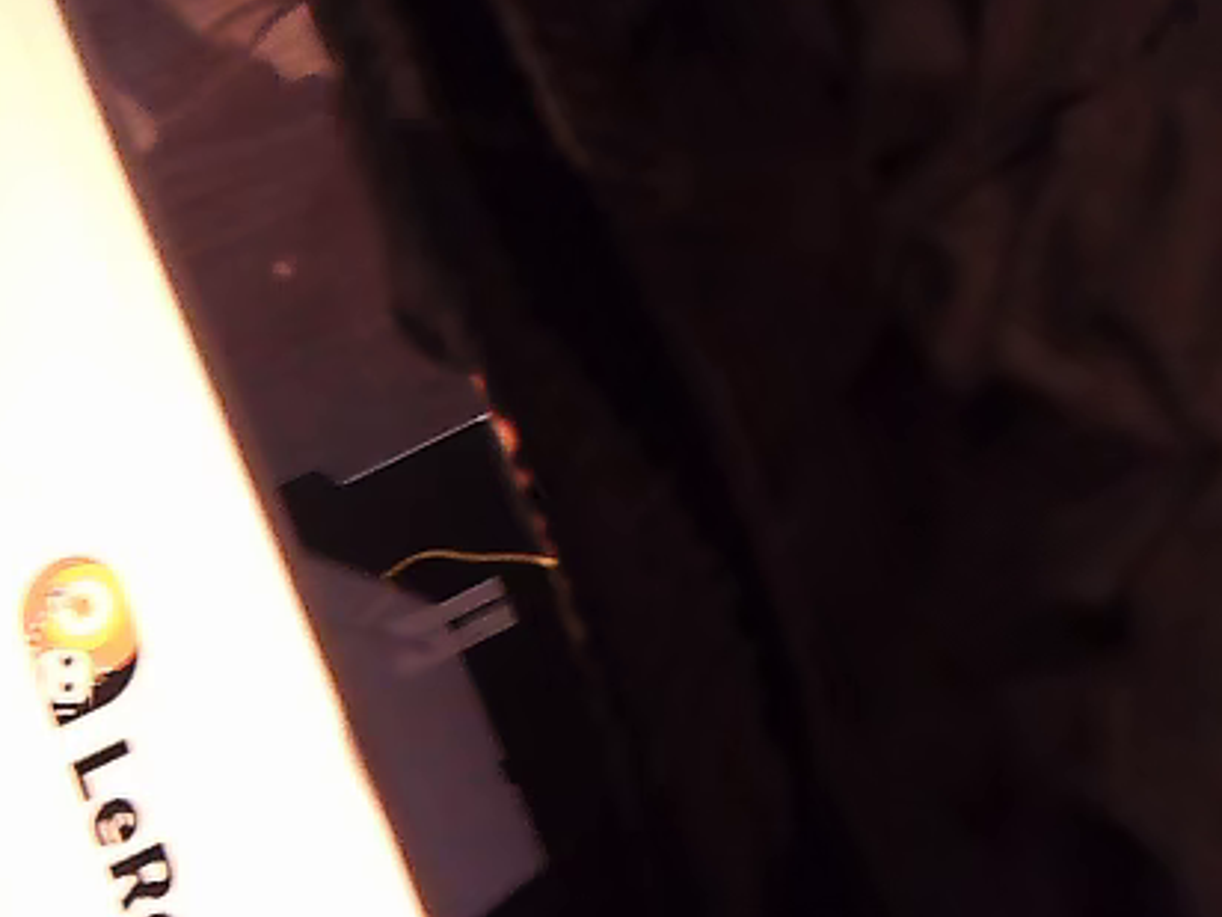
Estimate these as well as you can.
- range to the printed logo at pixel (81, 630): 41.3 cm
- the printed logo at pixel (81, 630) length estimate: 4.6 cm
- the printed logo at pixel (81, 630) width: 3.2 cm
